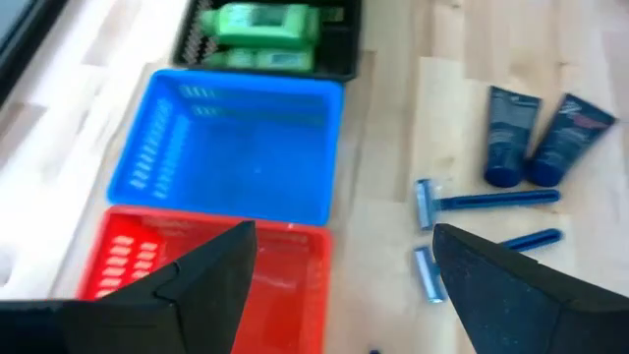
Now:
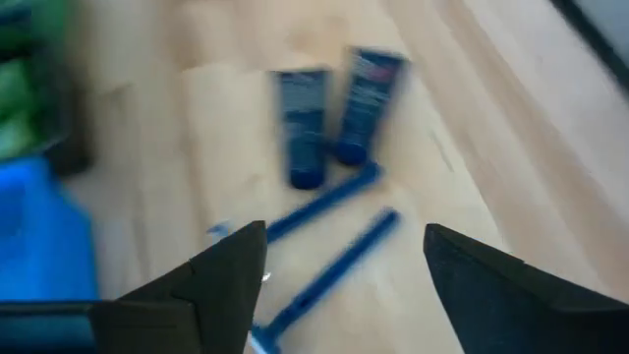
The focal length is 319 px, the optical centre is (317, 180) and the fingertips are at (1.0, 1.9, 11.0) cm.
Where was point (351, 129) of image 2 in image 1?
[549, 154]
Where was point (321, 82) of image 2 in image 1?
[536, 109]
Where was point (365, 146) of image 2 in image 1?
[559, 171]
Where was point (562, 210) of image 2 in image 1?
out of view
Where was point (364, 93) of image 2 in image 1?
[569, 131]
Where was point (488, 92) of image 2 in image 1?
out of view
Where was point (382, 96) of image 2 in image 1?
[584, 139]
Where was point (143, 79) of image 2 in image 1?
[386, 50]
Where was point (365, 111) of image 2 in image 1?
[566, 145]
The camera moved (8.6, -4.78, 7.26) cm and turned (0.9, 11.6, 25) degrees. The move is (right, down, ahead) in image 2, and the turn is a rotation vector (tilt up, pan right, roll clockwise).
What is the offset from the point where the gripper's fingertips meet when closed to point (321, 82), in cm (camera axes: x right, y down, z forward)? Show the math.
In image 1: (536, 109)
Lens distortion: small
Without the rotation = (536, 109) rotated by (-0.9, -11.6, -25) degrees = (410, 56)
Shift in x = 410 - 321 = 89 px
Pixels from centre = 410 - 317 = 93 px
Depth = (focal length × move right - pixels from centre × move ahead) / shift = (319 × 8.6 - 93 × 7.26) / 89 = (2743.4 - 675.18) / 89 = 2068.22 / 89 = 23.2 cm
Right of the camera = (x - centre x) × depth / focal length = (321 - 317) × 23.2 / 319 = 0.3 cm
Down from the camera = (y - centre y) × depth / focal length = (82 - 180) × 23.2 / 319 = -7.1 cm
From the fingertips = (right, down, depth) - fingertips = (0.3, -7.1, 23.2) - (1.0, 1.9, 11.0) = (-0.7, -9.0, 12.2) cm
Between the fingers? no
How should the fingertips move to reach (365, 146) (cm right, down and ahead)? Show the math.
In image 1: (559, 171)
Lens distortion: small
Without the rotation = (559, 171) rotated by (-0.9, -11.6, -25) degrees = (450, 100)
Shift in x = 450 - 365 = 85 px
Pixels from centre = 450 - 317 = 133 px
Depth = (focal length × move right - pixels from centre × move ahead) / shift = (319 × 8.6 - 133 × 7.26) / 85 = (2743.4 - 965.58) / 85 = 1777.82 / 85 = 20.9 cm
Right of the camera = (x - centre x) × depth / focal length = (365 - 317) × 20.9 / 319 = 3.1 cm
Down from the camera = (y - centre y) × depth / focal length = (146 - 180) × 20.9 / 319 = -2.2 cm
From the fingertips = (right, down, depth) - fingertips = (3.1, -2.2, 20.9) - (1.0, 1.9, 11.0) = (2.1, -4.1, 9.9) cm
Between the fingers? no
